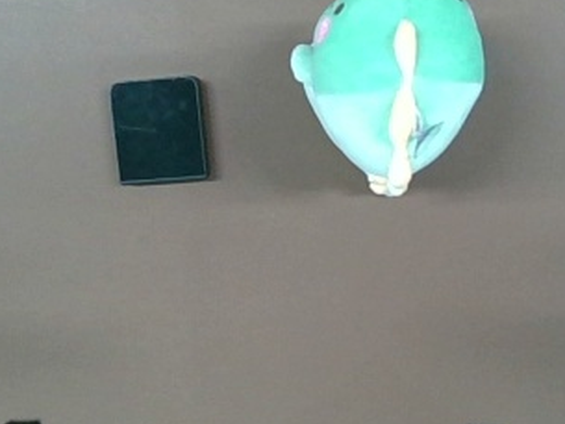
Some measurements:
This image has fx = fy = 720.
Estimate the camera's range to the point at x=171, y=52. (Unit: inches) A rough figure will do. 23 inches, roughly.
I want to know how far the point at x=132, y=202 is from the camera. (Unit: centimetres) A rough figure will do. It's about 61 centimetres away.
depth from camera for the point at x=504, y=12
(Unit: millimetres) I'd estimate 550 millimetres.
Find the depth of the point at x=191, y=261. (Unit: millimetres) Looks like 612 millimetres.
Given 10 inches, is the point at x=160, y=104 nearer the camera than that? no
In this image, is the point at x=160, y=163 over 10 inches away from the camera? yes
